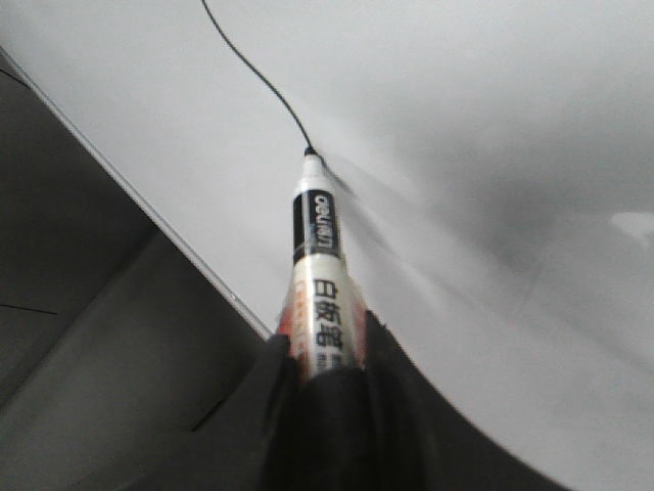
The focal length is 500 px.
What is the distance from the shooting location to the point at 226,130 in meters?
0.237

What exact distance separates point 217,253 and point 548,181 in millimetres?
261

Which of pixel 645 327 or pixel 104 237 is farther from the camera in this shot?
pixel 104 237

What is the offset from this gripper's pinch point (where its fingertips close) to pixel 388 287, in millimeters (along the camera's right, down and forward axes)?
(23, -10, 84)

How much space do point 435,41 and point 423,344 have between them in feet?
0.396

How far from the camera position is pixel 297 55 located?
0.169 m

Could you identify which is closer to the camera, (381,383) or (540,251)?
(381,383)

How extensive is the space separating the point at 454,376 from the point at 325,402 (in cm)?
12.7

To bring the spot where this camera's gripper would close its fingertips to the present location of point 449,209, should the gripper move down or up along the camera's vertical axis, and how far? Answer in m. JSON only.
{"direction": "up", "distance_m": 0.039}

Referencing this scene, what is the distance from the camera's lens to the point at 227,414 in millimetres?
79

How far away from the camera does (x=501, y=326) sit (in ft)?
0.529

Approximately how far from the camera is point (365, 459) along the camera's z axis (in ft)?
0.230

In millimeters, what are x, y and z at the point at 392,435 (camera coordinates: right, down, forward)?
(10, 29, 74)

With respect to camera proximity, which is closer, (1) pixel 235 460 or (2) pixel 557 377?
(1) pixel 235 460

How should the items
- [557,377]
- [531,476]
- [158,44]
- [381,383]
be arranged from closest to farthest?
[531,476], [381,383], [557,377], [158,44]

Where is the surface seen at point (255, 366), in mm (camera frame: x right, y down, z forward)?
(-13, 25, 94)

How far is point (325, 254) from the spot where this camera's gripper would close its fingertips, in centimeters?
3.3

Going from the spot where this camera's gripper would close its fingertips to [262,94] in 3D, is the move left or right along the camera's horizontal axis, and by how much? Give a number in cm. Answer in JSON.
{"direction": "left", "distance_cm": 2.7}

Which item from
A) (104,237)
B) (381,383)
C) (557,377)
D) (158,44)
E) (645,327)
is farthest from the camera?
(104,237)

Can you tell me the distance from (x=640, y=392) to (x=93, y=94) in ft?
1.233

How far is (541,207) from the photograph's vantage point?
127 millimetres

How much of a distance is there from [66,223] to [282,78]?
1005 mm

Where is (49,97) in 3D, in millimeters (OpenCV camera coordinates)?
(-268, -133, 496)

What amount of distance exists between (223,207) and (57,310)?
1.066 metres

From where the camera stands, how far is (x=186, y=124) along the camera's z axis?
0.270 metres

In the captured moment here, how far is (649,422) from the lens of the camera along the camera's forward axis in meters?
0.136

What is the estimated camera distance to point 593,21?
97 millimetres
